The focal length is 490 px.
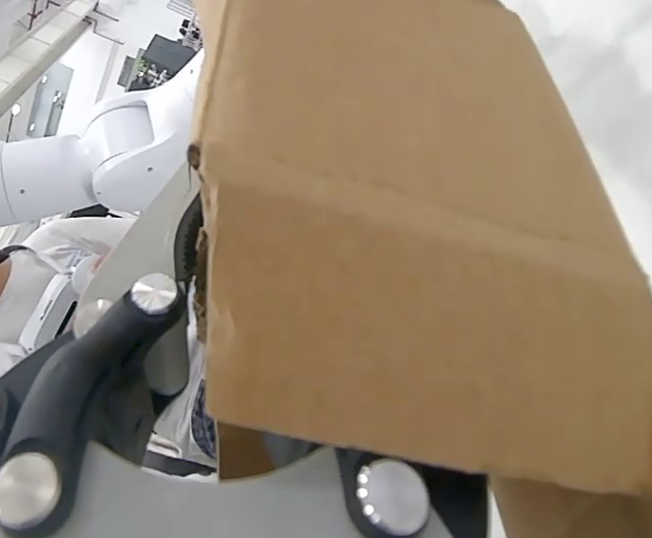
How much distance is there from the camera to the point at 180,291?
87 millimetres

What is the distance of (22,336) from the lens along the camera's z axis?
795 mm

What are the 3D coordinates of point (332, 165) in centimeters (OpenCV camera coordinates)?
(0.0, -1.4, 6.4)

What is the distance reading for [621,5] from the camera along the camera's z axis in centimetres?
33.0

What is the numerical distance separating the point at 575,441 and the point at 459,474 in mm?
15

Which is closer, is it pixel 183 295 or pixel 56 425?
pixel 56 425

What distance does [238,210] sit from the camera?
0.059m

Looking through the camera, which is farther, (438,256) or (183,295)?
(183,295)

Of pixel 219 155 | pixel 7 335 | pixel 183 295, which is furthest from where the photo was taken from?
pixel 7 335

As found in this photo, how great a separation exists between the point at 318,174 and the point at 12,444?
53 mm

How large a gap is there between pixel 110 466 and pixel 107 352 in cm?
1.9

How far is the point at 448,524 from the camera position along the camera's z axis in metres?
0.070

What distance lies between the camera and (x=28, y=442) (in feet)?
0.200

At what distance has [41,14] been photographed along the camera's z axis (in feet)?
17.404

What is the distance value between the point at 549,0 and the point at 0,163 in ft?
1.771

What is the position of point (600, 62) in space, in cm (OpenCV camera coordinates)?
(19.0, -14.0, 34.1)

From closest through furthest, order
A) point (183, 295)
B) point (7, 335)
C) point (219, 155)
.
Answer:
point (219, 155) → point (183, 295) → point (7, 335)

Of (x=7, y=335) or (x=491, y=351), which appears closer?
(x=491, y=351)

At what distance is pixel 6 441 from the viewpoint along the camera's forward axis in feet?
0.221

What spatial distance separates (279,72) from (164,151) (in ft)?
1.306

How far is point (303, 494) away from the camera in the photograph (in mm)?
66

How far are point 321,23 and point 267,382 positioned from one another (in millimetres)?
62

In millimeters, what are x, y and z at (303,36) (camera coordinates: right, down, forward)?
(-4, -41, 80)
